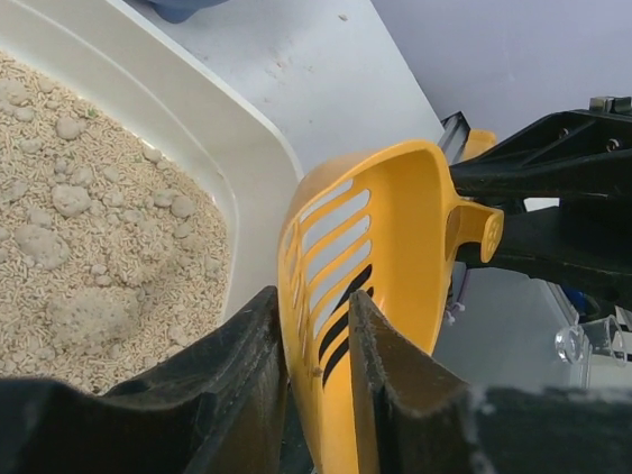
Q: Please report the distance between the lens and the spot at pixel (216, 79). Answer in inches. Round it.
A: 13 inches
Q: Checking: how far is the spot at pixel (191, 110) from my camera right now? Answer in inches. Round it.
A: 14 inches
Q: How far back from the lens is the spot at pixel (61, 237)? Answer in inches. Round it.
A: 12 inches
Q: how far is the spot at pixel (126, 17) from the spot at pixel (61, 237) in real life
Answer in inches. Round it.
A: 5 inches
Q: Is it the spot at pixel (408, 313) or the spot at pixel (291, 185) that's farther from the camera?
A: the spot at pixel (291, 185)
Q: is the spot at pixel (620, 118) further away than 10 inches from cam
A: no
Q: How far from the camera would you say the spot at pixel (126, 17) is? Answer in inches. Round it.
A: 12 inches
